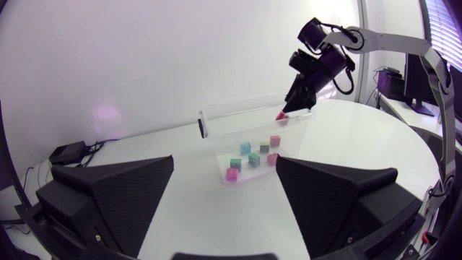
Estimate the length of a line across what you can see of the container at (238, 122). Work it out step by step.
Physical size ≈ 23.5 cm
Edge pixels: (252, 97), (266, 172)
Size in pixels = √((266 - 252)² + (172 - 97)²) = 76 px
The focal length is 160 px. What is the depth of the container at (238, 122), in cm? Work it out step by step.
Depth = focal length × physical size / size in pixels = 160 × 23.5 / 76 = 49.5 cm
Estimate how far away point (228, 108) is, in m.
0.497
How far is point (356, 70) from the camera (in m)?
1.043
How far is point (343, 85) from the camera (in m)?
1.050
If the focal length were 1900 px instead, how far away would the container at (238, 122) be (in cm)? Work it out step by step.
Depth = focal length × physical size / size in pixels = 1900 × 23.5 / 76 = 587.5 cm
